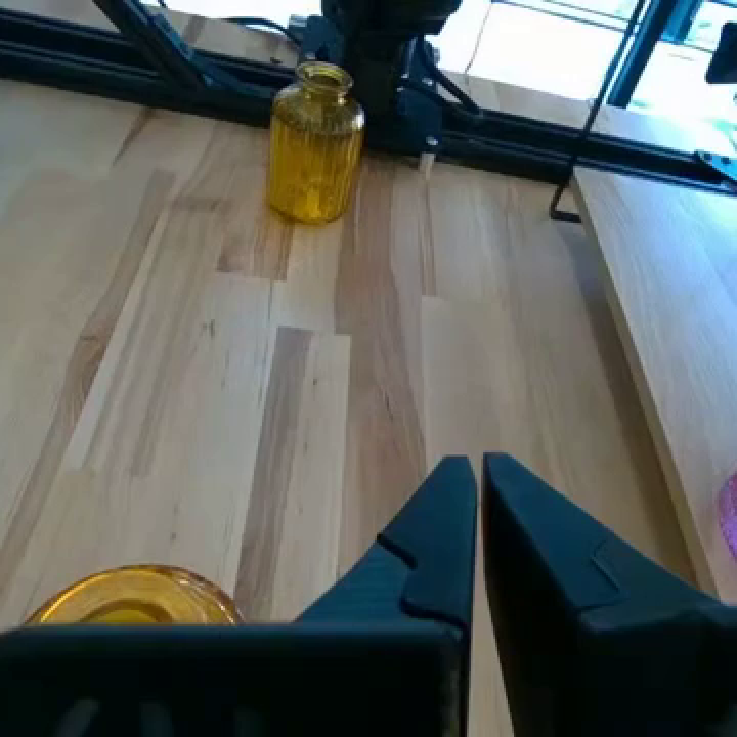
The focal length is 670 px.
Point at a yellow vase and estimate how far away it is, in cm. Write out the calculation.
Position in the image: (316, 125)
Endpoints: (310, 222), (321, 63)
Apparent size = √((321 - 310)² + (222 - 63)²) = 159 px
True size ≈ 10.2 cm
Depth = focal length × true size / apparent size = 670 × 10.2 / 159 = 43.0 cm
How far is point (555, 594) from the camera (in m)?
0.06
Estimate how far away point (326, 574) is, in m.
0.30
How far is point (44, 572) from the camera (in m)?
0.27
